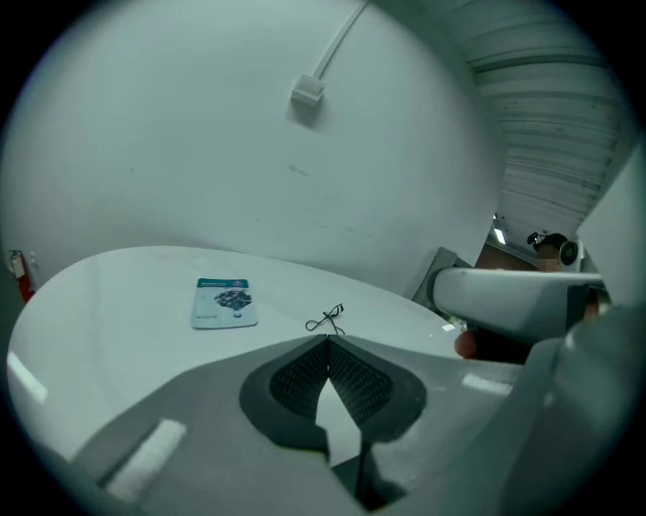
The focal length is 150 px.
What's the camera's distance to the white wall at column 201, row 151 (cm)?
31.5 centimeters
camera to point column 317, row 329 distance pls
Measure in cm.
29.2 centimeters
closer to camera: point column 228, row 215 or point column 357, row 173?
point column 228, row 215
Point column 317, row 329 to point column 413, row 252, how far (cm)?
70.6 centimeters
